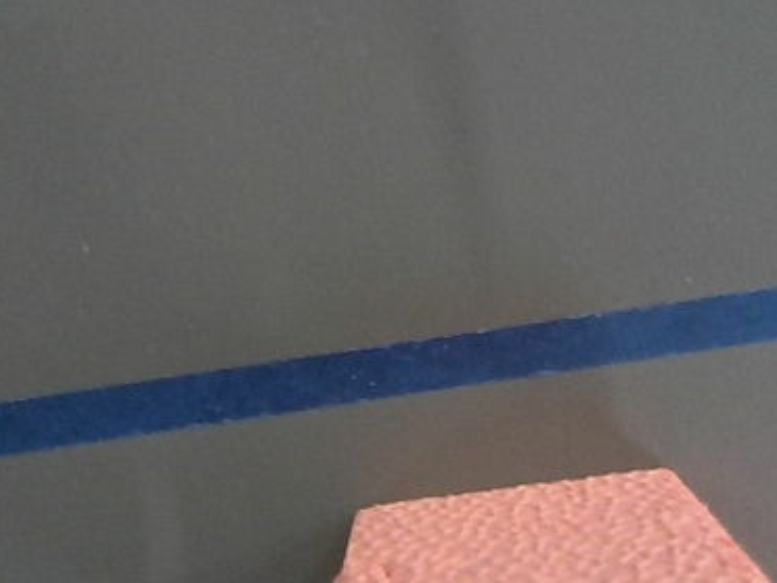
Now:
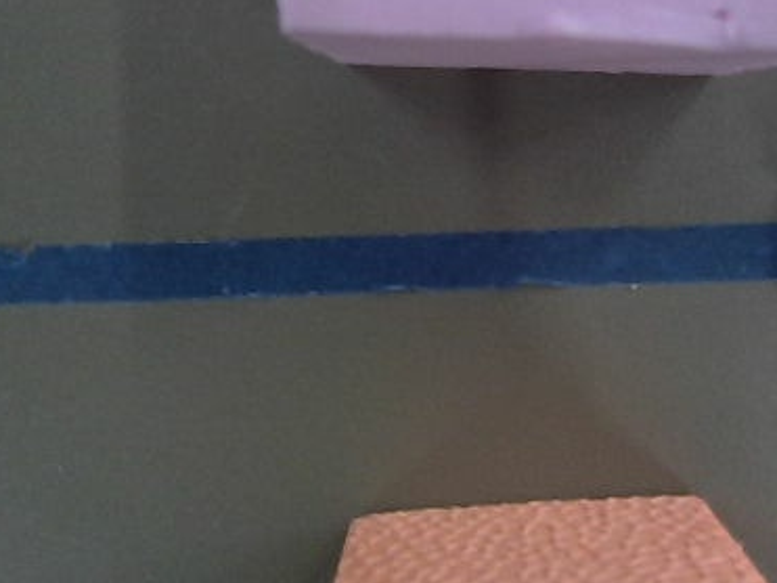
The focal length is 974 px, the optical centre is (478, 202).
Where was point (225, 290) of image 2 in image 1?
out of view
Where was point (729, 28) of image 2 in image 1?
out of view
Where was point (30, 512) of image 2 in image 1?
out of view
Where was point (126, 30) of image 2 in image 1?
out of view
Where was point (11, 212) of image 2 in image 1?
out of view
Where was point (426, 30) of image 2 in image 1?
out of view
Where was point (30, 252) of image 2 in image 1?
out of view
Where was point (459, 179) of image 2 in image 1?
out of view
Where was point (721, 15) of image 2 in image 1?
out of view
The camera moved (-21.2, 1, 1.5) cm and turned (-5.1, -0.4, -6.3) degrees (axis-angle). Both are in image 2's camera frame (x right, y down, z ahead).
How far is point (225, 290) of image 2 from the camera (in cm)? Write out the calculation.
Match in image 1: out of view, so can't triangulate
Estimated depth ≈ 16.1 cm
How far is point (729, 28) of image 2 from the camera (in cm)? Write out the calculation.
Match in image 1: out of view, so can't triangulate
Estimated depth ≈ 10.2 cm
